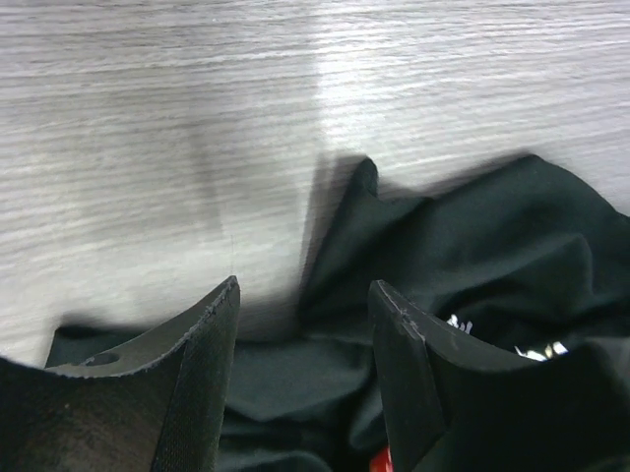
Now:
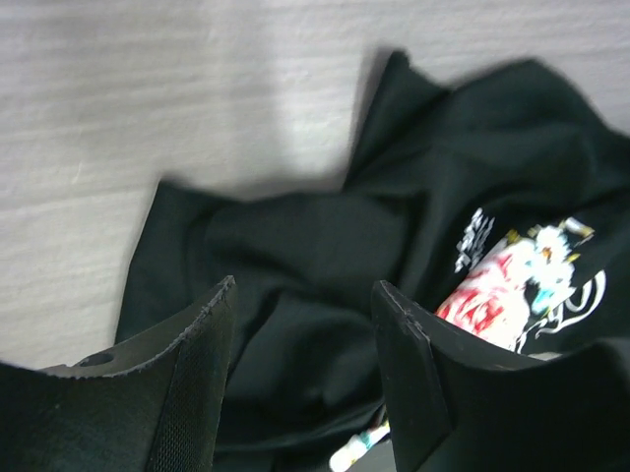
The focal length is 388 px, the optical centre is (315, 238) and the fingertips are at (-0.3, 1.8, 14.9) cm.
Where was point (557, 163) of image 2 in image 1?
[550, 271]
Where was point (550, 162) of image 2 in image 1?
[542, 270]
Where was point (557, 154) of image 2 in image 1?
[551, 263]
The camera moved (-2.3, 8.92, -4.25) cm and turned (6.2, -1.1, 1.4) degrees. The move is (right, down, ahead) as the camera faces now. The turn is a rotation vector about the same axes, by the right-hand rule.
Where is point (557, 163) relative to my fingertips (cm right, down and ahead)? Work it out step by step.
In image 1: (550, 271)
Lens distortion: small
With the camera's turn undone = (550, 271) rotated by (-6.2, 1.1, -1.4) degrees = (565, 308)
Shift in y = 308 - 163 = 145 px
Pixels from centre = 308 - 238 = 70 px
Depth = (focal length × move down - pixels from centre × move ahead) / shift = (388 × 8.92 - 70 × (-4.25)) / 145 = (3460.96 - (-297.5)) / 145 = 3758.46 / 145 = 25.9 cm
Right of the camera ≈ 16.4 cm
Down from the camera ≈ -5.0 cm
From the fingertips = (right, down, depth) - fingertips = (16.4, -5.0, 25.9) - (-0.3, 1.8, 14.9) = (16.7, -6.8, 11.0) cm
Would the fingertips close on that exact spot? no
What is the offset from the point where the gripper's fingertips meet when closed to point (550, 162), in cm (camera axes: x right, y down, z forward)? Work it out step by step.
In image 1: (542, 270)
Lens distortion: small
With the camera's turn undone = (542, 270) rotated by (-6.2, 1.1, -1.4) degrees = (557, 308)
Shift in y = 308 - 162 = 146 px
Pixels from centre = 308 - 238 = 70 px
Depth = (focal length × move down - pixels from centre × move ahead) / shift = (388 × 8.92 - 70 × (-4.25)) / 146 = (3460.96 - (-297.5)) / 146 = 3758.46 / 146 = 25.7 cm
Right of the camera ≈ 15.7 cm
Down from the camera ≈ -5.1 cm
From the fingertips = (right, down, depth) - fingertips = (15.7, -5.1, 25.7) - (-0.3, 1.8, 14.9) = (16.0, -6.9, 10.8) cm
Would the fingertips close on that exact spot? no
